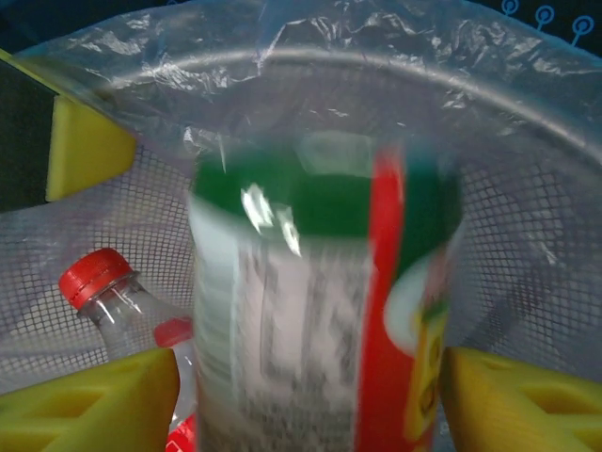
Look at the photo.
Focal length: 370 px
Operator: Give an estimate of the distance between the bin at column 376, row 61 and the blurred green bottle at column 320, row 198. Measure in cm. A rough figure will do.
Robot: 6cm
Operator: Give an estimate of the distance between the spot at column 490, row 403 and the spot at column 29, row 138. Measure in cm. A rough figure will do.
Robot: 14cm
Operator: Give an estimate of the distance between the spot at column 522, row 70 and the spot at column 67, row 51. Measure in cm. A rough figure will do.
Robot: 14cm
